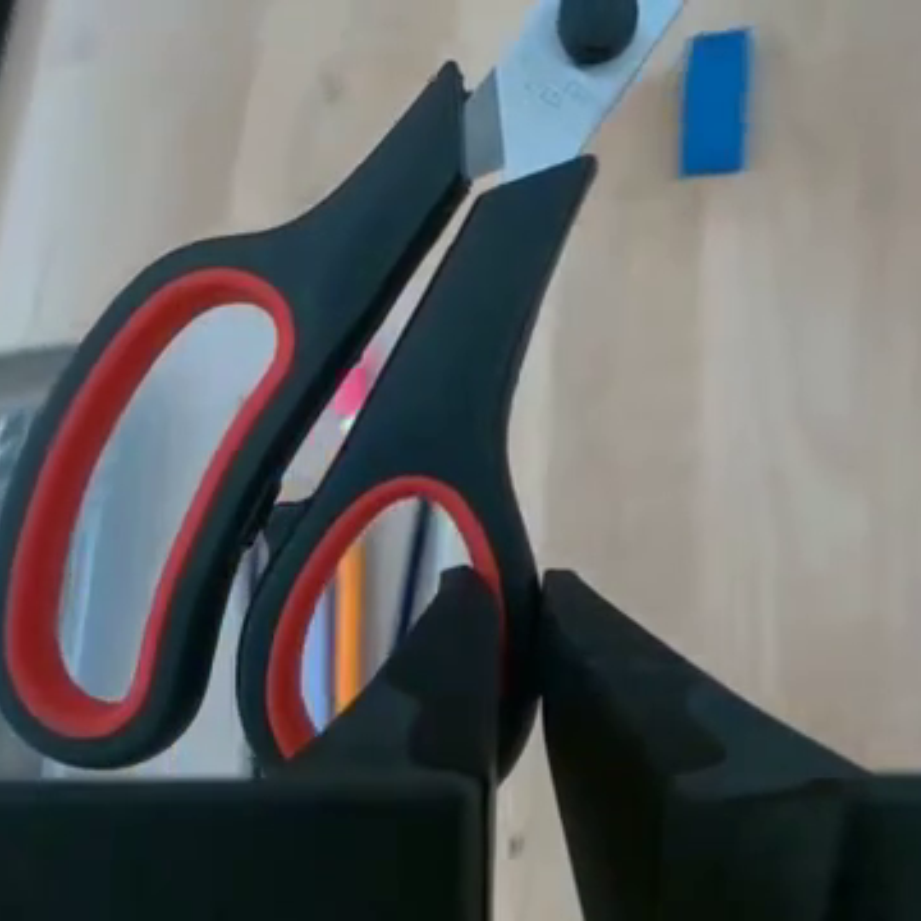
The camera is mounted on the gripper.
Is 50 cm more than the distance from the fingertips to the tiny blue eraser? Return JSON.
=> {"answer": true}
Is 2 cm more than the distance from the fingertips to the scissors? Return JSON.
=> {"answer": false}
